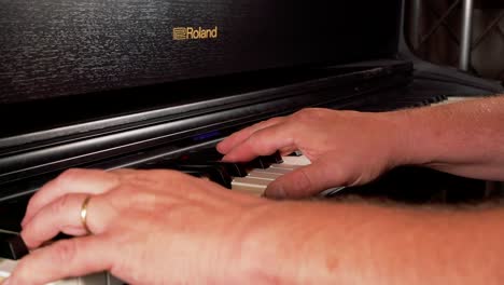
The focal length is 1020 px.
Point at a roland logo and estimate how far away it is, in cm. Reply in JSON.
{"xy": [194, 34], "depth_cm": 114.6}
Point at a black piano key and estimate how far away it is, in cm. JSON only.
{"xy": [209, 173], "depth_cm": 96.7}
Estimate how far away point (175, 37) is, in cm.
112.0
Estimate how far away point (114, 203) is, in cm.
77.9
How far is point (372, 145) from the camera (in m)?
1.076
